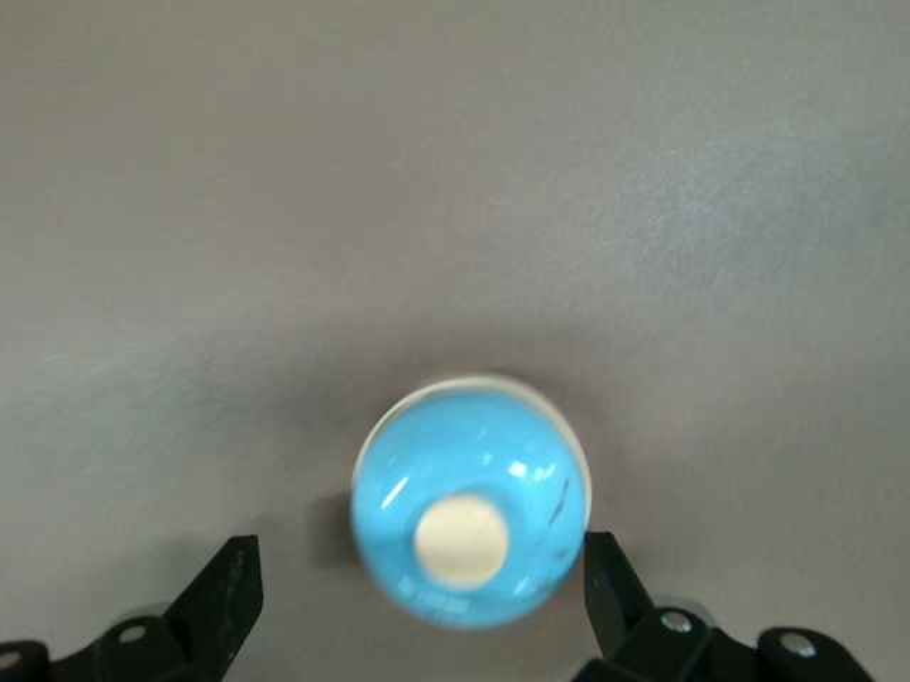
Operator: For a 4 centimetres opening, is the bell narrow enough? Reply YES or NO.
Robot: NO
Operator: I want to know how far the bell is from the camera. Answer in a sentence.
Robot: From the viewpoint of this photo, the bell is 12.6 centimetres away.
